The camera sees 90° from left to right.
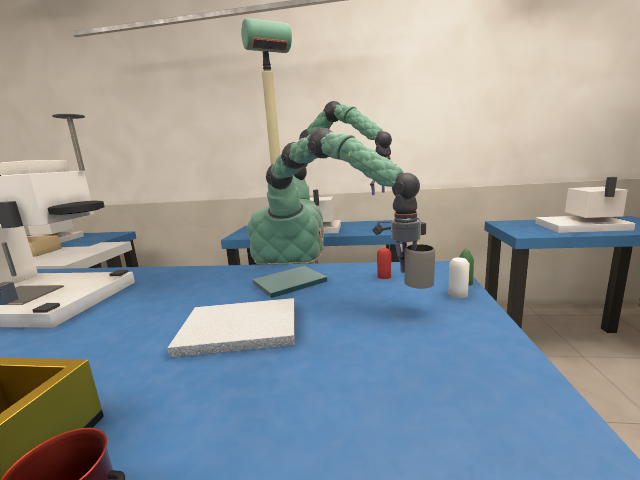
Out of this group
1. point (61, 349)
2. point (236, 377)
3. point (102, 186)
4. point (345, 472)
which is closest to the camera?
point (345, 472)

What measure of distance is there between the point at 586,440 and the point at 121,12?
11.460 ft

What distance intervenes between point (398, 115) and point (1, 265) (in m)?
2.422

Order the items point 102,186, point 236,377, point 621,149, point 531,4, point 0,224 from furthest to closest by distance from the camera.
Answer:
1. point 102,186
2. point 621,149
3. point 531,4
4. point 0,224
5. point 236,377

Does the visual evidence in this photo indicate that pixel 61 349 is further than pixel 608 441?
Yes

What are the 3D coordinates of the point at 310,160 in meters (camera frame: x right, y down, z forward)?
(-0.034, -0.287, 1.154)

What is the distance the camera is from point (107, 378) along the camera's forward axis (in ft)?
2.460

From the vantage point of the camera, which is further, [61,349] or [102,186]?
[102,186]

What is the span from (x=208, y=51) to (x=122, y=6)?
0.752 metres

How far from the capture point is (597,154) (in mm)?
2309

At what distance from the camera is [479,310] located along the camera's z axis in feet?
3.112

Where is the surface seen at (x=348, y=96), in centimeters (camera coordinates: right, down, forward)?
(21.7, -109.1, 242.9)

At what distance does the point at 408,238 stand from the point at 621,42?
2.514 metres

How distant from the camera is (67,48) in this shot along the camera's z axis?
8.580ft

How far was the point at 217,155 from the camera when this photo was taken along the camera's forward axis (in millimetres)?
2677

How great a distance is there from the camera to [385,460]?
0.503 metres

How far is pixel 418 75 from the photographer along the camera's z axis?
2.331 meters

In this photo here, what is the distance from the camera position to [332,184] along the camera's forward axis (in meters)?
2.613

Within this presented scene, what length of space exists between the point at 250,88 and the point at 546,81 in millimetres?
2150

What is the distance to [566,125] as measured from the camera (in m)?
2.289

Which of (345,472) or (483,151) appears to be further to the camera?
(483,151)

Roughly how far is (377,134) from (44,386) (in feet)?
4.473

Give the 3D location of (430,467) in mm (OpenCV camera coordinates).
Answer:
(169, 347, 488)
